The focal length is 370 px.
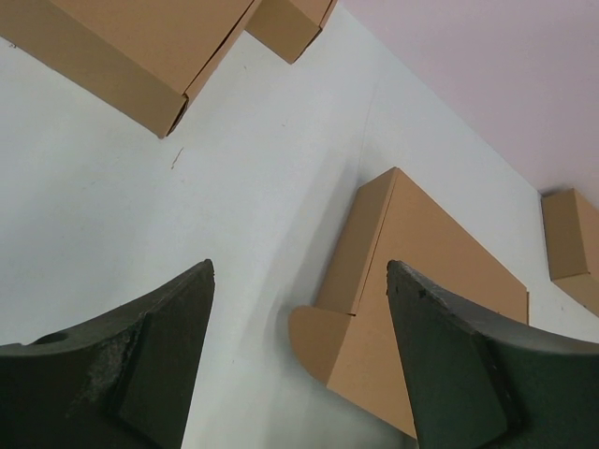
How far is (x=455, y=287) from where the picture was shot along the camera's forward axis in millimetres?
389

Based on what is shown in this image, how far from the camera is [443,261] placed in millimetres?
389

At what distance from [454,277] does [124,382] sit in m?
0.375

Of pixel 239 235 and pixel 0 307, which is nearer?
pixel 0 307

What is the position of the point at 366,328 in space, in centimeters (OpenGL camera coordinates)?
(5.3, -8.4, -30.3)

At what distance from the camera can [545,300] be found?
0.627 metres

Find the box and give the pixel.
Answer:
(424, 268)

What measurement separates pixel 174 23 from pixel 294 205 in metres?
0.190

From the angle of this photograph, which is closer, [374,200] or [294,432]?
[294,432]

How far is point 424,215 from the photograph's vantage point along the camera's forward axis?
0.392 metres

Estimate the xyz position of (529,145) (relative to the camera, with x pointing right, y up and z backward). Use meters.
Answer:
(0.415, 0.150, -0.664)

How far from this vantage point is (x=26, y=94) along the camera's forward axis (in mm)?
267

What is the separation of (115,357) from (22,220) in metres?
0.228

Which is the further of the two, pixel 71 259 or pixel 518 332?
pixel 71 259

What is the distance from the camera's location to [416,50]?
0.572 m

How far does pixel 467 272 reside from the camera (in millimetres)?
408

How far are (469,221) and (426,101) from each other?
20.8cm

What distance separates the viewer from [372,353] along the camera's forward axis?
30.1cm
